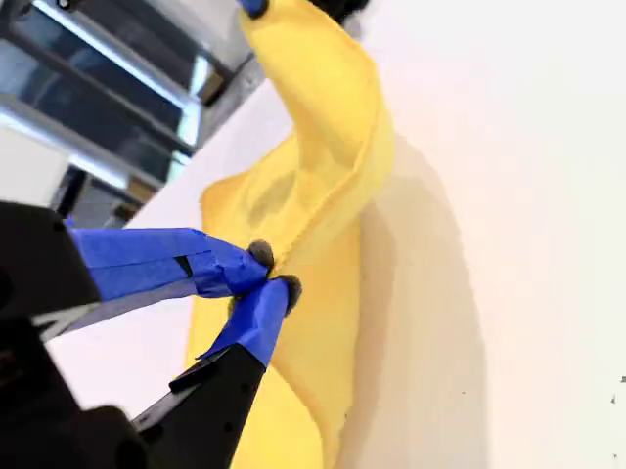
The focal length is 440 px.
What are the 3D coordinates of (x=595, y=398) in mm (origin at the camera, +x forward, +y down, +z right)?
(163, 60, 102)

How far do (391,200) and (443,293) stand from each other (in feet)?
0.250

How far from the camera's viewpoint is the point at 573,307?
18.2cm

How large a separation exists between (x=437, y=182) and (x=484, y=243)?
0.177ft

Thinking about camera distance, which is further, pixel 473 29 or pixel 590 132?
pixel 473 29

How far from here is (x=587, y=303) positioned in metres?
0.179

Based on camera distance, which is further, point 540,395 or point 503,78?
point 503,78

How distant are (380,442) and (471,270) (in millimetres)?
94

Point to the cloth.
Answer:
(323, 147)

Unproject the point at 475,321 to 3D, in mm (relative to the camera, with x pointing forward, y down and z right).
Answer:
(206, 41, 74)

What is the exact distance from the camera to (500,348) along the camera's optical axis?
0.636 ft

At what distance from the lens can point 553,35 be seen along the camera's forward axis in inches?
10.12

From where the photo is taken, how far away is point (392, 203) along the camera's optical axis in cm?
27.6

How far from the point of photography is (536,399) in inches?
6.91

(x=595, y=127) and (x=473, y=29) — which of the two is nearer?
(x=595, y=127)

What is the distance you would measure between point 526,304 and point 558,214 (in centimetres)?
4.5

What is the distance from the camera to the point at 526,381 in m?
0.181

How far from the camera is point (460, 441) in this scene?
0.187 meters
